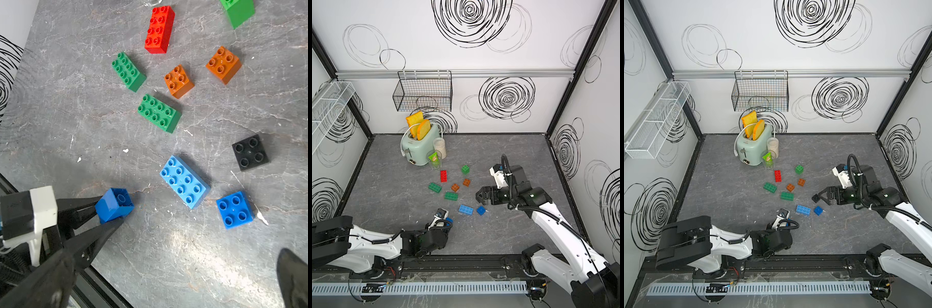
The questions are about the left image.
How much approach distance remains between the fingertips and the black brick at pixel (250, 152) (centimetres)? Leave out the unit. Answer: 14.2
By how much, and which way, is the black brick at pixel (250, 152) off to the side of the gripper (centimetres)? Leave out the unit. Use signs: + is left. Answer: -8.3
